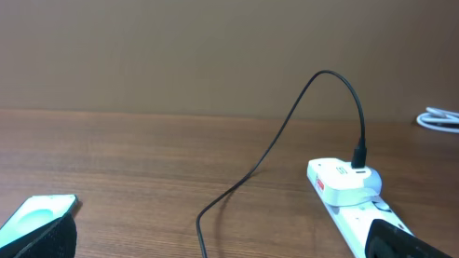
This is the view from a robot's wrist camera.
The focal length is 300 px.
Must the jaws be moved left so they line up with the phone?
Yep.
Report the distance the phone lies ahead of the fingertips along the gripper's heading. Roughly is fine.
Measured along the approach axis, the fingertips are short of the phone by 216 mm.
